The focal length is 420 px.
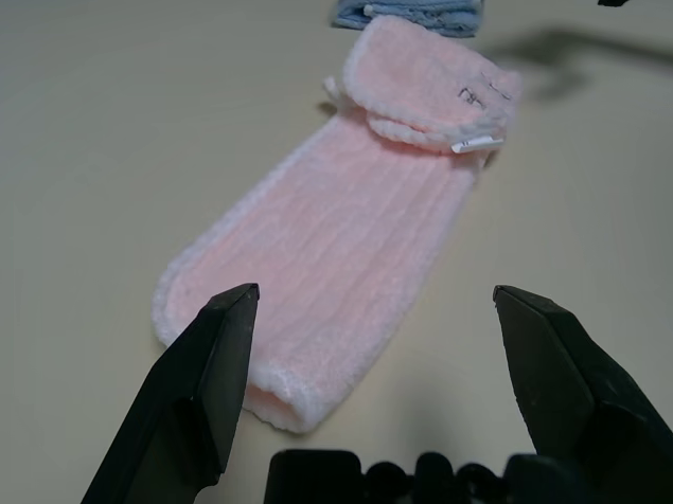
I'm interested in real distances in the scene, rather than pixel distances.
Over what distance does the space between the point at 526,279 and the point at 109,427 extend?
0.687 feet

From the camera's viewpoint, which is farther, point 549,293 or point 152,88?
point 152,88

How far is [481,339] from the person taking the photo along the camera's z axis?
196mm

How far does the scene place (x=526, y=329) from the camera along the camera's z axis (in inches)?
3.98

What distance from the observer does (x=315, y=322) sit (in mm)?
193

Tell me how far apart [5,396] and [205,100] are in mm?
280

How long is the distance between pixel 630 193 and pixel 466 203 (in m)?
0.111

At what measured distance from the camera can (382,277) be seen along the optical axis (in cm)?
21.3

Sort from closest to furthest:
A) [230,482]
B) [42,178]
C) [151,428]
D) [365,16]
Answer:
1. [151,428]
2. [230,482]
3. [42,178]
4. [365,16]

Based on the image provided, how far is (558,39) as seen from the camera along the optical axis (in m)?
0.471

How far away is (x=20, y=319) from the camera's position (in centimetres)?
20.8

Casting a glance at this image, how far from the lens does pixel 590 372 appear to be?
0.258 ft

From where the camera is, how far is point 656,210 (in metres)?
0.260

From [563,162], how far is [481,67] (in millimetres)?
97

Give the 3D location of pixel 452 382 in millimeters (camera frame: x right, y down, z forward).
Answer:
(50, 57, 181)

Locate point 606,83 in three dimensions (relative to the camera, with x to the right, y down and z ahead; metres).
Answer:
(0.255, -0.160, 0.391)

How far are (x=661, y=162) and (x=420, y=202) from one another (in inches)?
7.50

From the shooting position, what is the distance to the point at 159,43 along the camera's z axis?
47.5 cm

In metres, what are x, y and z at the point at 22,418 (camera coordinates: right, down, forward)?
(-0.132, 0.070, 0.173)

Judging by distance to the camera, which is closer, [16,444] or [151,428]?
[151,428]

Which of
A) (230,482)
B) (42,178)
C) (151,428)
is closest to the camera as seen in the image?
(151,428)

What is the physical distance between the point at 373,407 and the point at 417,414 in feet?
0.059

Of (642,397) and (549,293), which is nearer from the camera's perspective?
(642,397)
